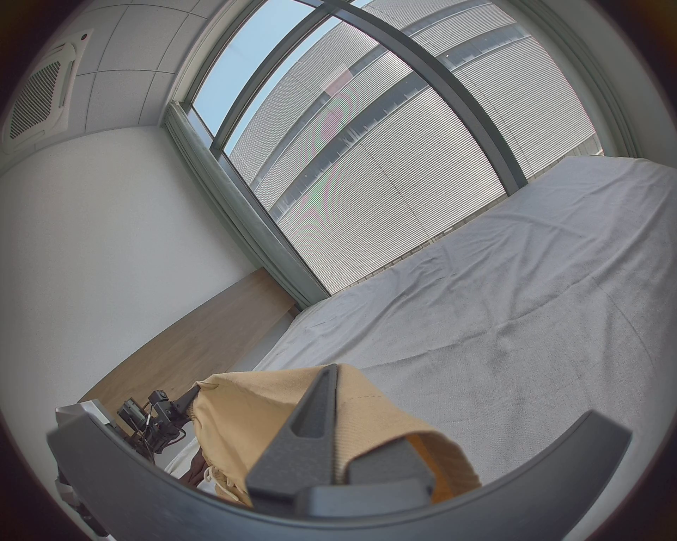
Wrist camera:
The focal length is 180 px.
Compute the depth of the surface at (312,269) in camera coordinates.
A) 53.8in
B) 34.3in
=> A
How far from the camera would you say the surface at (253,250) is?
A) 50.3in
B) 105.8in
C) 469.1in
D) 222.8in
=> A
Please report the distance between the lens and the surface at (383,234).
A) 41.9in
B) 23.8in
=> A
Which one's nearer, the surface at (439,387) or the surface at (178,218)?
A) the surface at (439,387)
B) the surface at (178,218)
=> A
Camera distance of the surface at (365,258)?
A) 46.2in
B) 126.9in
C) 76.6in
=> A
Guess how far the surface at (424,352) is from the lens.
A) 13.1in
B) 20.2in
=> A
Estimate, in the real 3D scene, the distance from the surface at (365,258) to the surface at (439,387).
A) 25.0in
B) 10.7in
C) 16.3in
D) 38.2in
=> D
